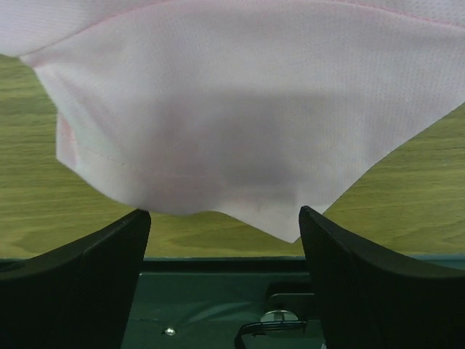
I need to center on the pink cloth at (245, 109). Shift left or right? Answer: right
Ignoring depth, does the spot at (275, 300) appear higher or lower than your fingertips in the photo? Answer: lower
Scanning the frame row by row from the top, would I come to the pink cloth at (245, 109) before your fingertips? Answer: yes
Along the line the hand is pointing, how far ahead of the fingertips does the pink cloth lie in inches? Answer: 1.0 in
